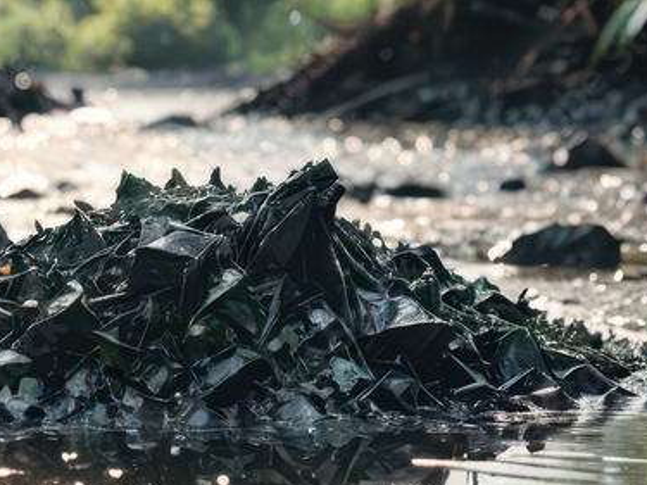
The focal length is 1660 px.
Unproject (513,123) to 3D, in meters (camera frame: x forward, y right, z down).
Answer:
(12.21, 1.35, -0.85)

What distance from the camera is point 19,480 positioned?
336cm

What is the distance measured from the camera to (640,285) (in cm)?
623

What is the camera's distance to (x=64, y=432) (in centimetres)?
380

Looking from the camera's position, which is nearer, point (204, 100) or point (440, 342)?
point (440, 342)

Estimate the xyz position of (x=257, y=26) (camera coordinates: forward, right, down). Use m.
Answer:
(31.45, -1.24, -4.04)

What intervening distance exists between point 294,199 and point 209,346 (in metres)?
0.45

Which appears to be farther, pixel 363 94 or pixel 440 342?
pixel 363 94

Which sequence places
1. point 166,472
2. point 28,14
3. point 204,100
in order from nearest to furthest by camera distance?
point 166,472
point 204,100
point 28,14

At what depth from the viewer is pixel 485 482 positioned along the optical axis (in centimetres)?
342

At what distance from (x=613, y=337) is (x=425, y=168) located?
5.52 metres

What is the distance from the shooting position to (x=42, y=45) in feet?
97.1

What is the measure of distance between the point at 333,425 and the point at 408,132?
8640mm

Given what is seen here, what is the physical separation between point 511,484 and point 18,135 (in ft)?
31.4

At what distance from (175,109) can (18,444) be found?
45.9 feet

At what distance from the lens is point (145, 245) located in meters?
4.18

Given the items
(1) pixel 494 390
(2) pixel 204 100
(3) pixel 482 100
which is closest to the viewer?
(1) pixel 494 390

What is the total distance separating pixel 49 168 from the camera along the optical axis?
10.5m

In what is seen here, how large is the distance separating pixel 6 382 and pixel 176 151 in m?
7.76

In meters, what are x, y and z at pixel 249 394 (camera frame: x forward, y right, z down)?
(3.98, -0.18, 0.36)

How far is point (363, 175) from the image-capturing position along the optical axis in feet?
33.2

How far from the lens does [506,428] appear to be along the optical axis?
3.95 metres

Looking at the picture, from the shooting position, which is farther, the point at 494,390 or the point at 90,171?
the point at 90,171
